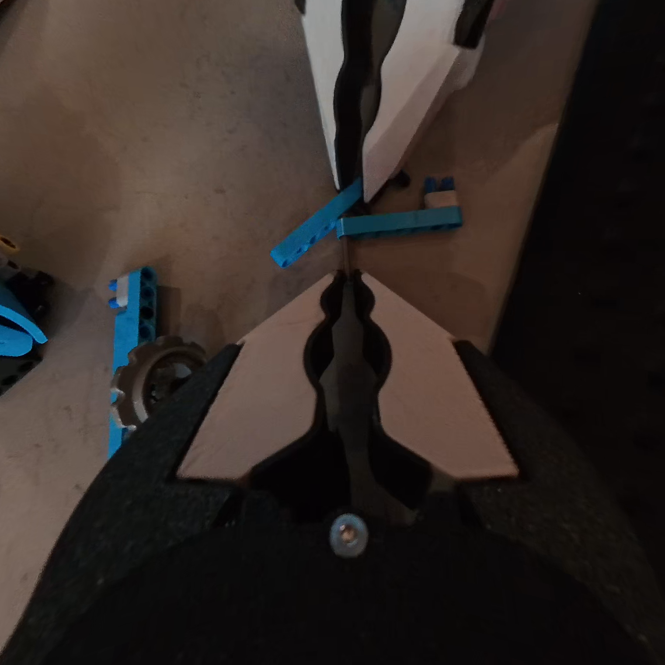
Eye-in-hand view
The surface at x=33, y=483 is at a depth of 0.16 metres.
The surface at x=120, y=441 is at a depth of 0.14 metres.
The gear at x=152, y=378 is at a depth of 0.13 metres.
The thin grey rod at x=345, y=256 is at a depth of 0.15 metres.
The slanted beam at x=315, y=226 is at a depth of 0.15 metres.
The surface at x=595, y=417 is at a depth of 0.12 metres.
